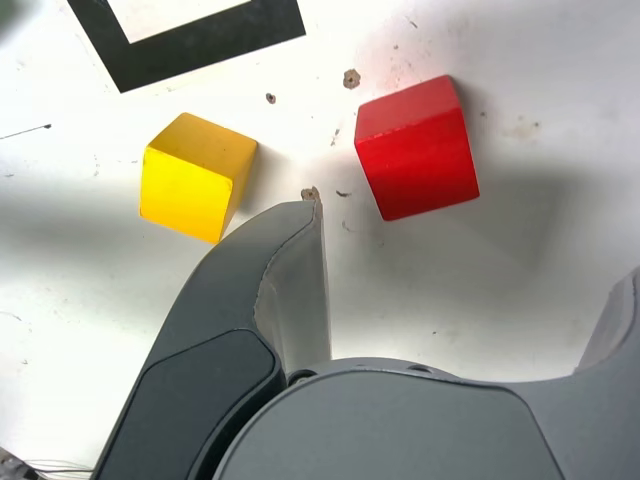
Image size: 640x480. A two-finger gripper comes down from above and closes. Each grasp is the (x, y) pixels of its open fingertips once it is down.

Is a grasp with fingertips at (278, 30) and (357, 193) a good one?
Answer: No

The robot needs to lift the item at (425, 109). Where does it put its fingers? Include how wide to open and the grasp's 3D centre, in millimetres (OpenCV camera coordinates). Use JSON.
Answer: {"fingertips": [[348, 160], [487, 115]], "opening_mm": 63, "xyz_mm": [43, -45, 174]}

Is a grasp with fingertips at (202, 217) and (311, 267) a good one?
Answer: No

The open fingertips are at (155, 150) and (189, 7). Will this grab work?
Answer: No

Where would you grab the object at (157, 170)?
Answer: [[132, 166], [289, 171]]

